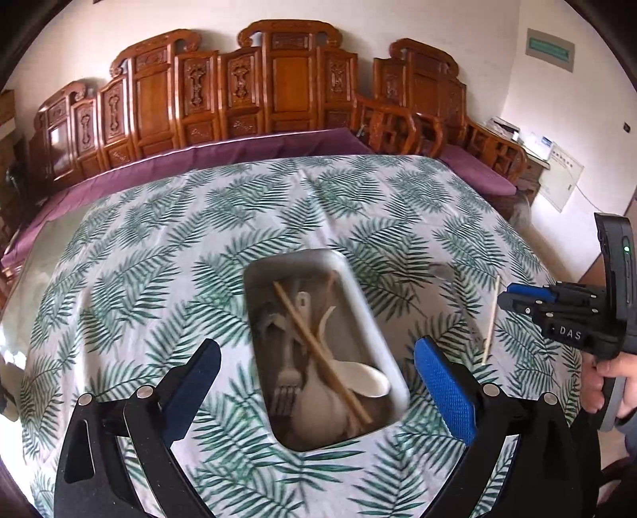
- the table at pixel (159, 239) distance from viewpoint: 36.6 centimeters
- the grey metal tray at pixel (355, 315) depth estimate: 28.0 centimeters
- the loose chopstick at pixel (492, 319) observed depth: 29.7 centimeters
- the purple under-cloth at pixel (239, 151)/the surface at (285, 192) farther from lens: The purple under-cloth at pixel (239, 151)
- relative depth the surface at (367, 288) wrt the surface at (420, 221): -11.6 centimeters
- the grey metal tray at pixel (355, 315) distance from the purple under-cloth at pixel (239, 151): 89.2 centimeters
